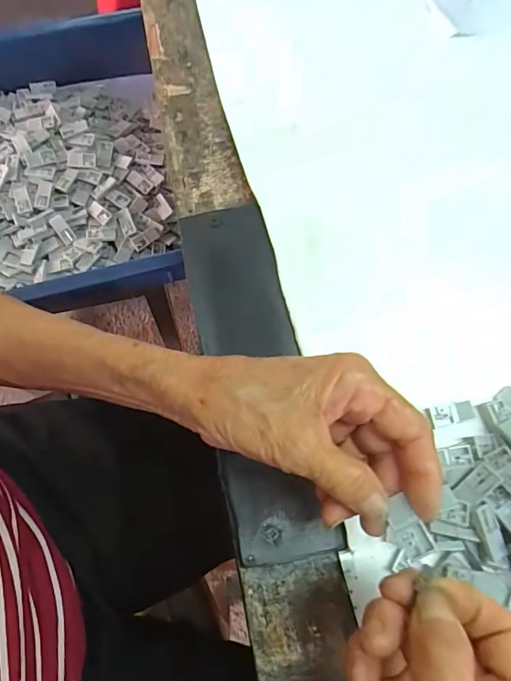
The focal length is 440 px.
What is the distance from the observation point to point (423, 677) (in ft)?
0.490

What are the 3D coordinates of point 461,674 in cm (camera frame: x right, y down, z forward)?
(7.0, 11.4, 14.9)

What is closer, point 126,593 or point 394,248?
point 126,593

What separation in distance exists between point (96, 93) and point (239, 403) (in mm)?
489

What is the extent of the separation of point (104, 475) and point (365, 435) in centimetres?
21.7

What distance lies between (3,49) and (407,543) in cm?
58.1

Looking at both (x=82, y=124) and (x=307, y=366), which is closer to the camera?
(x=307, y=366)

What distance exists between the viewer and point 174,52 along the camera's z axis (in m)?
0.336

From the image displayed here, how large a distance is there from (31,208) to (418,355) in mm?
465

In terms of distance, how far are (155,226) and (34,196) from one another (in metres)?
0.125

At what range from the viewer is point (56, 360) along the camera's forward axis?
21.8cm

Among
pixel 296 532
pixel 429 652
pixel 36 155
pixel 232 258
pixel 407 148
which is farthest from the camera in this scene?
pixel 36 155

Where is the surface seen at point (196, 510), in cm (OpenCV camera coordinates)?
(-5.0, 14.3, 35.7)

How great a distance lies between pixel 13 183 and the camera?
442mm

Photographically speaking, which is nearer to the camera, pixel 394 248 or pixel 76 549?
pixel 76 549

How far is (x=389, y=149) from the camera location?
0.396m

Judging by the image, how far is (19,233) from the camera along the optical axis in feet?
1.422

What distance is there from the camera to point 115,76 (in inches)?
20.48

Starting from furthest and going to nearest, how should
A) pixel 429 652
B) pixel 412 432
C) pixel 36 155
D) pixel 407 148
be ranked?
pixel 36 155 > pixel 407 148 > pixel 412 432 > pixel 429 652

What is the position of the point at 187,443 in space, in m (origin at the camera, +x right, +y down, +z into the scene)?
(-0.058, 0.087, 0.361)

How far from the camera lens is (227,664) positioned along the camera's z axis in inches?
19.02

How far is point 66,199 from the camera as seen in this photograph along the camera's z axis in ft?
1.466

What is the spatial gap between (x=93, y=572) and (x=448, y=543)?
0.820 feet
